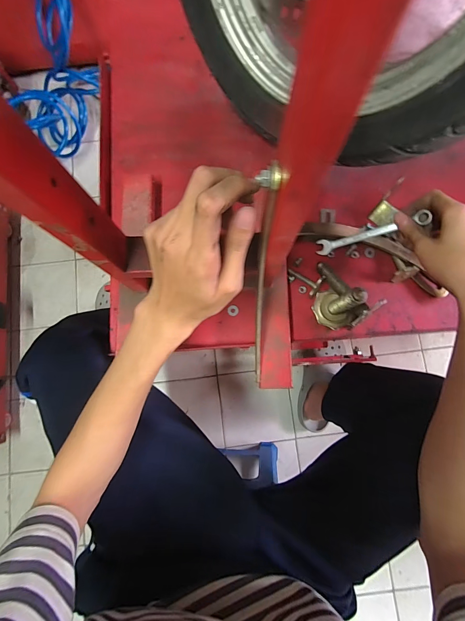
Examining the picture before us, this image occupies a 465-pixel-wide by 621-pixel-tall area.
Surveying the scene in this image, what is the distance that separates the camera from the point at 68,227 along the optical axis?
205 mm

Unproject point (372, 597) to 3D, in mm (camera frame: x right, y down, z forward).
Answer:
(333, 682, 712)

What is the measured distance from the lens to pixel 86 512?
32.5 cm

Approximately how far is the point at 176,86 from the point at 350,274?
0.399 meters

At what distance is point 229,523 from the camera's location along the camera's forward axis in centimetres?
42.4

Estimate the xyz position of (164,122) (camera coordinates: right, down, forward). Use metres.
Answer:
(-0.107, -0.295, 0.470)

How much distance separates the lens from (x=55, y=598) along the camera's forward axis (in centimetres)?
24.8

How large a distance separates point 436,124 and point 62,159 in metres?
1.057

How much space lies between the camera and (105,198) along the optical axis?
1.400 feet

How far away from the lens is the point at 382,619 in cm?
68.4

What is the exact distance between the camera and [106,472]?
0.327m

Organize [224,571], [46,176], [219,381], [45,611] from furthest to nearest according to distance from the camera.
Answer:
1. [219,381]
2. [224,571]
3. [45,611]
4. [46,176]

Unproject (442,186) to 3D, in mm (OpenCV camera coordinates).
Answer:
(313, -185, 447)

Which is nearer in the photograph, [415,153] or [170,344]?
[170,344]

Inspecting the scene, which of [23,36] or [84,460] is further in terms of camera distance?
[23,36]

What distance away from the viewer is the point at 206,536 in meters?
0.413

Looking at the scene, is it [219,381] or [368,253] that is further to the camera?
[219,381]

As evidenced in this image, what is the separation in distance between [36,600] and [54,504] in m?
0.071

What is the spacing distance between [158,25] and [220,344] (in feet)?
1.659

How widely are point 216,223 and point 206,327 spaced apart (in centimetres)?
24.0

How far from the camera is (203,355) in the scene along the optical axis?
2.928ft

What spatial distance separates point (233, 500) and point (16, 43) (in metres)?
1.365

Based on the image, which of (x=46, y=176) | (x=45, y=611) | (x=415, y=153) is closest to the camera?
(x=46, y=176)
